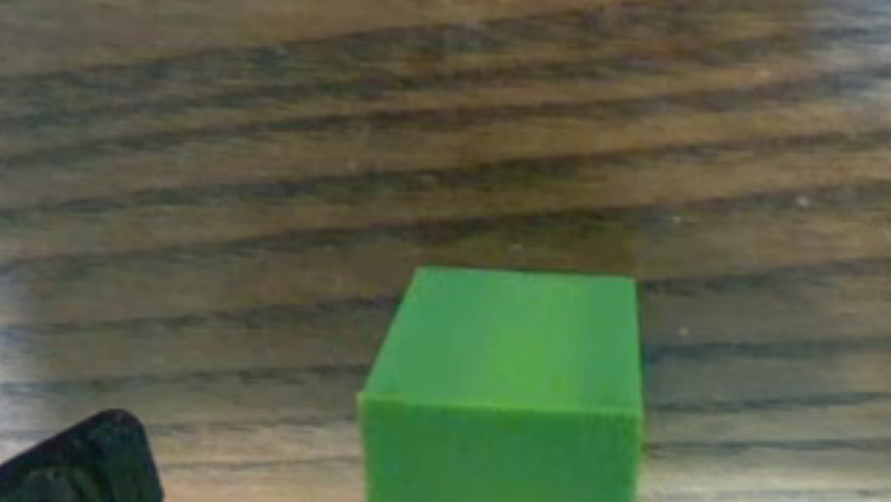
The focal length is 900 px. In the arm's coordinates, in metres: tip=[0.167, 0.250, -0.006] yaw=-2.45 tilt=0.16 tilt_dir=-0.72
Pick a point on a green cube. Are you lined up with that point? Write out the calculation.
Green cube: pixel (503, 475)
Going straight down, the gripper lands at: (576, 468)
Gap right in the picture ~ -0.007 m
Gap up in the picture ~ 0.009 m
Picture right, in the arm's axes = (cos(yaw), sin(yaw)) = (cos(-2.45), sin(-2.45)) = (-0.770, -0.638)
Picture up, in the arm's axes = (-sin(yaw), cos(yaw)) = (0.638, -0.770)
Move = gap right * picture right + gap up * picture up = -0.007 * (-0.770, -0.638) + 0.009 * (0.638, -0.770) = (0.011, -0.002) m
Goal = tip + move = (0.167, 0.250) + (0.011, -0.002) = (0.178, 0.248) m
Distance to move = sqrt(0.011**2 + (-0.002)**2) = 0.011 m
Lined up (within 0.02 m)? 0.011 < 0.02, so yes
